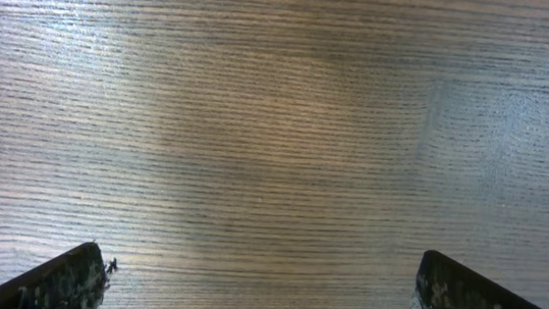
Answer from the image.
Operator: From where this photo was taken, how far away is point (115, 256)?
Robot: 14.3 cm
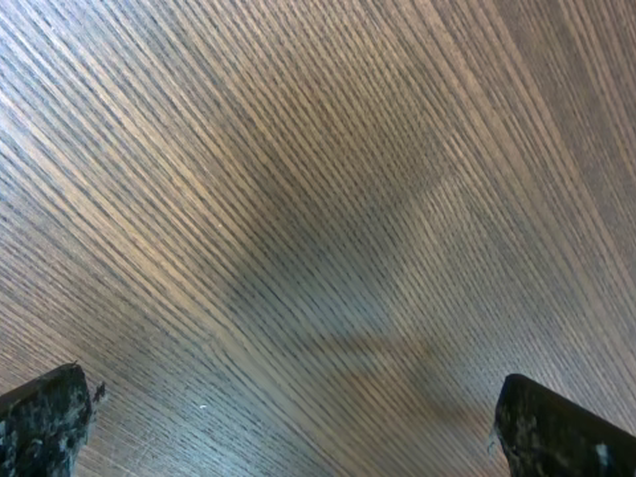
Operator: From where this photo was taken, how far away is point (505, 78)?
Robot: 12.8 cm
